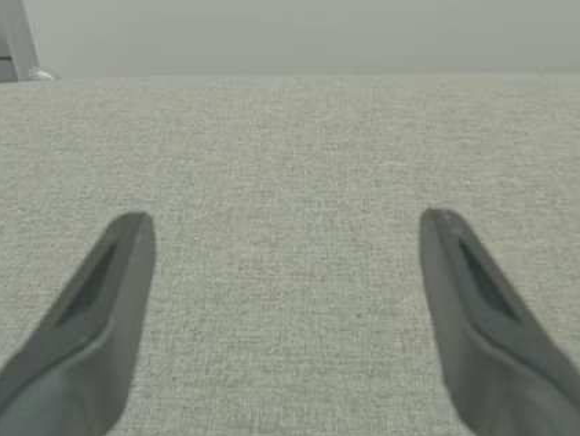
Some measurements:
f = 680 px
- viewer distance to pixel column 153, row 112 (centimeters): 38
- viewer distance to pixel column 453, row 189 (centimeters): 31
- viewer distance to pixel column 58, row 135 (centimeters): 37
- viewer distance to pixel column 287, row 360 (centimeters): 23
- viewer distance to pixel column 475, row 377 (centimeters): 8
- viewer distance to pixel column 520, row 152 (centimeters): 33
